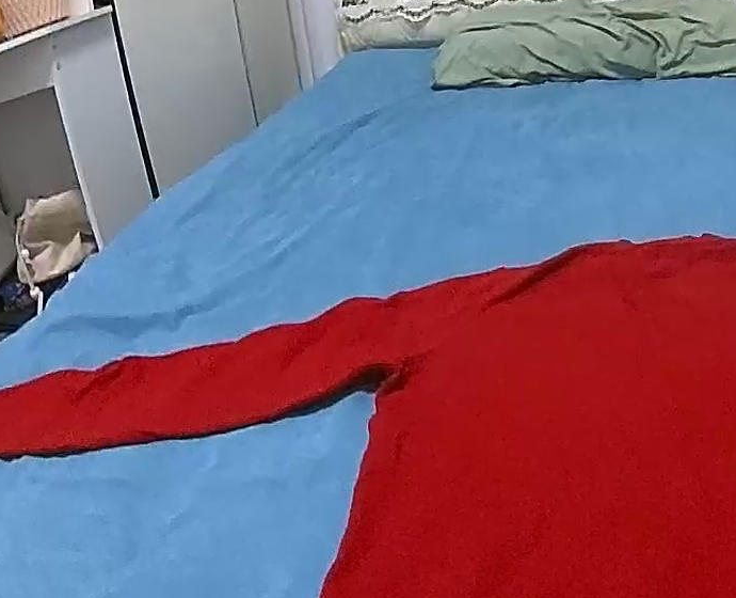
The spot at (72, 302) — depth? Round it. Reply in plain English. The camera is separated from the spot at (72, 302) by 0.8 m.
How far is the spot at (253, 145) from where the picture was taken? Round it. Reply in plain English. The estimated depth of the spot at (253, 145) from the camera is 1.3 m.
Depth to the spot at (672, 12), please. Round it. Reply in plain English. The spot at (672, 12) lies at roughly 1.4 m from the camera.
